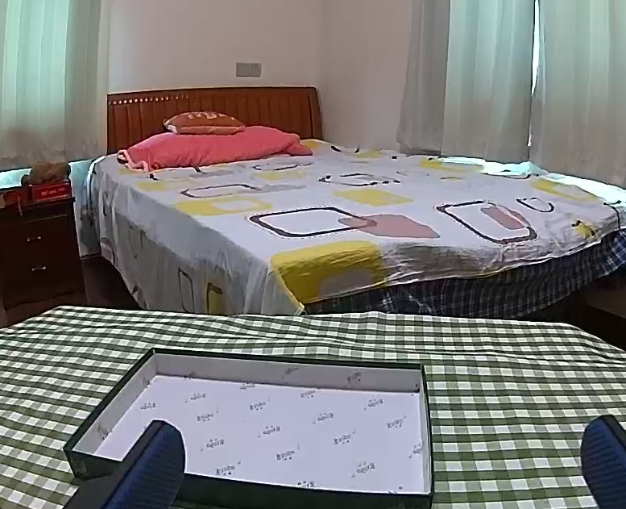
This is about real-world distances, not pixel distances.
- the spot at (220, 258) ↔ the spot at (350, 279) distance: 264 mm.
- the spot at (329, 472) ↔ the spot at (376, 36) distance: 2670 mm.
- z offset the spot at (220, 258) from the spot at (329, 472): 542 mm.
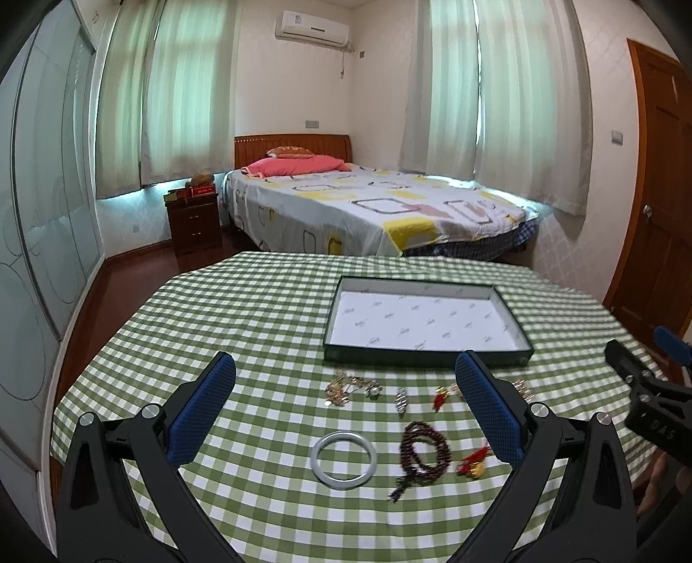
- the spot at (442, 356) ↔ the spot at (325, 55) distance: 3257 mm.
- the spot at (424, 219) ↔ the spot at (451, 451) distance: 730 mm.
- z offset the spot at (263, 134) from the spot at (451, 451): 2074 mm.
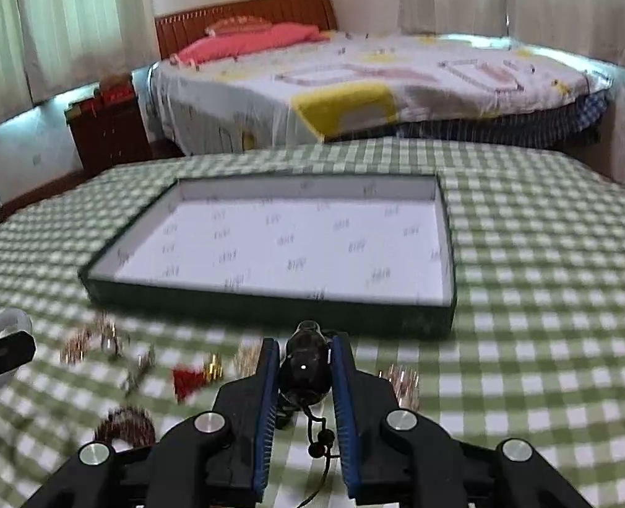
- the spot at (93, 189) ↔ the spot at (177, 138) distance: 1255 mm.
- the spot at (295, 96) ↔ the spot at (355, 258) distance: 439 mm.
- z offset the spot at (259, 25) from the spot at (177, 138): 312 mm.
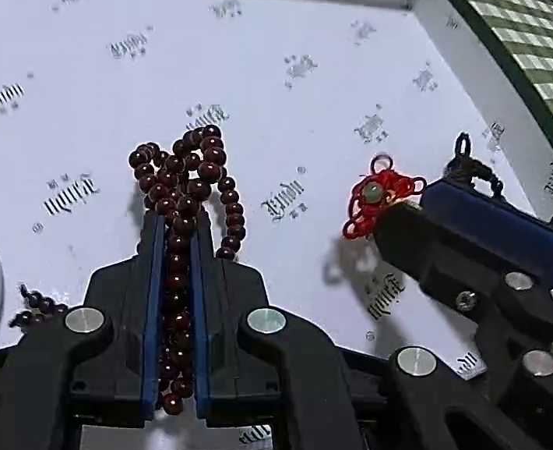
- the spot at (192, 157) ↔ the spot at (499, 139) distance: 168 mm.
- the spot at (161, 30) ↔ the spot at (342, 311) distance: 137 mm.
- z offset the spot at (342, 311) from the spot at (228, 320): 65 mm.
